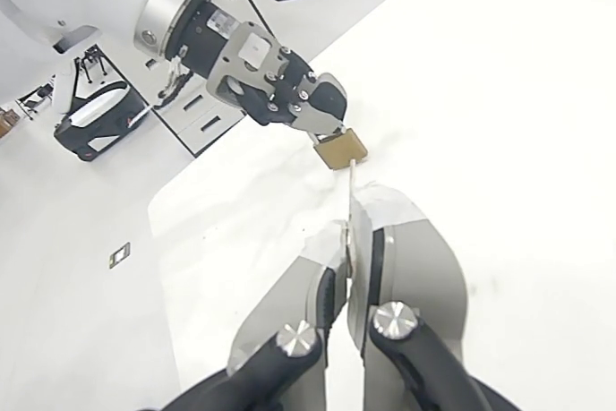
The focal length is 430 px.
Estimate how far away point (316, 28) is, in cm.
308.3
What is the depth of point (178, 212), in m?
0.576
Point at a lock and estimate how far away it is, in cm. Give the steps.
Pixel: (339, 149)
Endpoints: (321, 159), (361, 140)
Span in the image = sqrt((361 - 321)^2 + (159 - 140)^2) = 44 px
Real span: about 4.3 cm
Distance = focal length * real span / span in the image = 430 * 4.3 / 44 = 42.0 cm
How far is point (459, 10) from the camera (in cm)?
53.0
